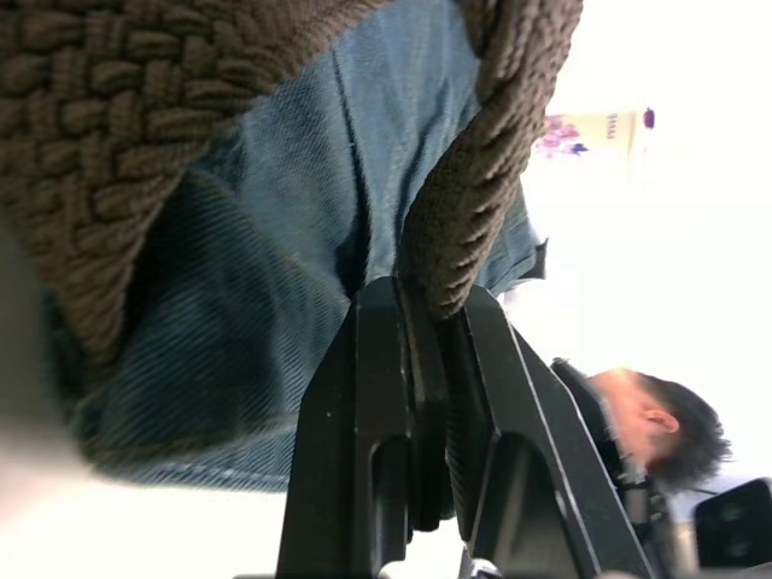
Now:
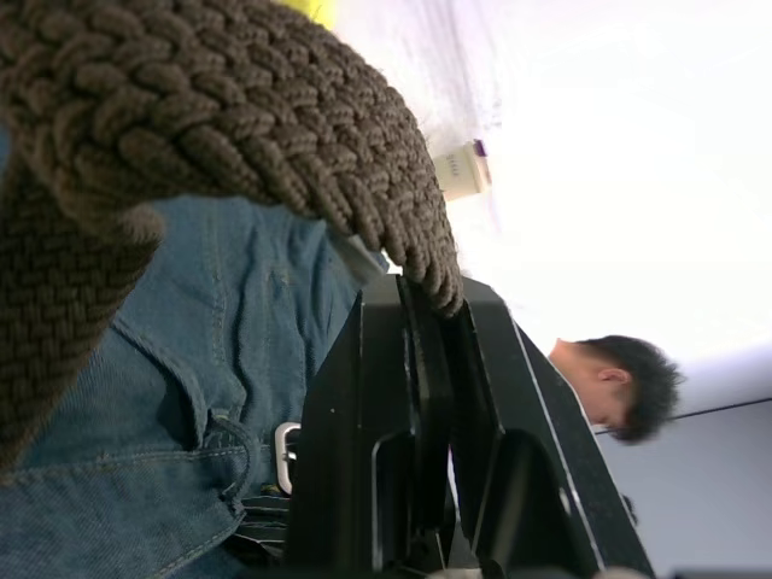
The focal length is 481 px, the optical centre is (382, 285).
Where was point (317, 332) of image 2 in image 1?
hidden
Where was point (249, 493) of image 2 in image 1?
hidden
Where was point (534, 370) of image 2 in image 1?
on the gripper
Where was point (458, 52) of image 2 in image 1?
out of view
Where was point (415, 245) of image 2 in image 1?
moved
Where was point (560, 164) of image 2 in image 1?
[723, 166]
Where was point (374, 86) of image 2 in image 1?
out of view
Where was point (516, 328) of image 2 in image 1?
on the gripper
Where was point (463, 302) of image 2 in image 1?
on the gripper
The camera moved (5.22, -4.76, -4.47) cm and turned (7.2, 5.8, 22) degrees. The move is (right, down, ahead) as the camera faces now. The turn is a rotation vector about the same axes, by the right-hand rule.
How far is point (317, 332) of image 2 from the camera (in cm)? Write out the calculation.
In image 1: hidden, so can't triangulate
Depth by eye ≈ 35.1 cm
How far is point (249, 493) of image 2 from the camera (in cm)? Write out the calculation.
In image 1: hidden, so can't triangulate
Depth by eye ≈ 22.5 cm
